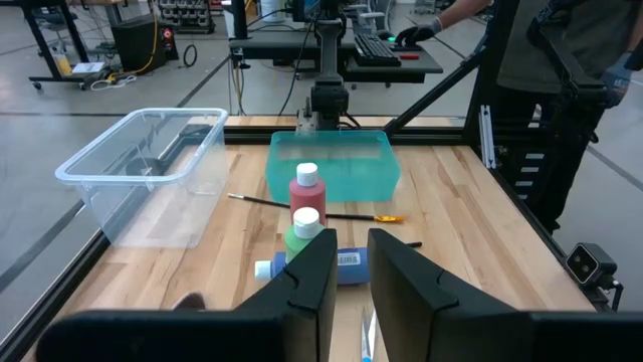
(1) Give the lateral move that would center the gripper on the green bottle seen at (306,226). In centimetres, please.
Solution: left 2.9
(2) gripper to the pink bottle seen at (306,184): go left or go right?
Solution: left
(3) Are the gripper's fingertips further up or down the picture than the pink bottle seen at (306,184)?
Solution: down
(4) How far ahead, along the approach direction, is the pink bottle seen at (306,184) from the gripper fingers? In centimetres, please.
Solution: 30.2
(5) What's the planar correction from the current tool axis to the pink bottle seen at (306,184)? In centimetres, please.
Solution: left 3.4 and down 8.9
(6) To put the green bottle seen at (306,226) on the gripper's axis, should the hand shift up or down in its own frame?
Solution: down
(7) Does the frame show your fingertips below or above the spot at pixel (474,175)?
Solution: below
